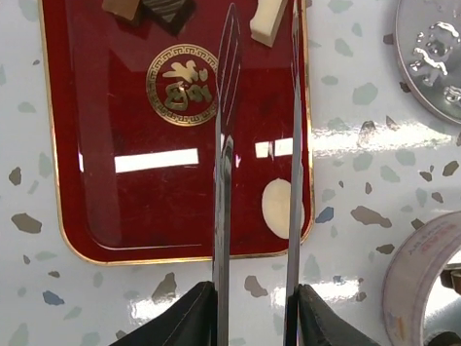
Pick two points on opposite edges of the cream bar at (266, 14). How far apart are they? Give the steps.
Real size ≈ 1.7 cm
Edge pixels: (255, 11), (281, 20)
Size in the image = √((281 − 255)² + (20 − 11)²) = 28 px
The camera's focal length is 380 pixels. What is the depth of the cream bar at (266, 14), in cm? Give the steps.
Depth = focal length × real size / size in the image = 380 × 1.7 / 28 = 23.1 cm
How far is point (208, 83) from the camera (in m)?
0.260
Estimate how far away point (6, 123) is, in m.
0.257
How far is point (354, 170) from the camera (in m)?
0.273
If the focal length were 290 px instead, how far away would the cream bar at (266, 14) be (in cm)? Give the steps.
Depth = focal length × real size / size in the image = 290 × 1.7 / 28 = 17.6 cm
